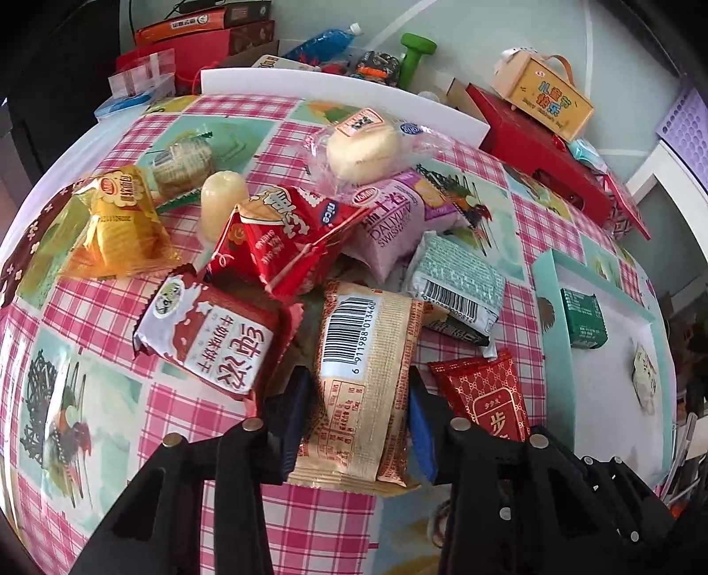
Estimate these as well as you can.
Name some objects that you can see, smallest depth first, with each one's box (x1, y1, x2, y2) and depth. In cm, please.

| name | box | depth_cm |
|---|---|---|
| red snack bag | [133, 264, 303, 416] | 10.7 |
| red snack bag | [209, 186, 370, 301] | 11.4 |
| cream plastic bottle | [200, 171, 249, 244] | 13.1 |
| red snack bag | [428, 349, 530, 441] | 13.5 |
| red and white snack package | [342, 170, 468, 283] | 14.7 |
| plastic wrapped round bun | [327, 123, 402, 186] | 16.2 |

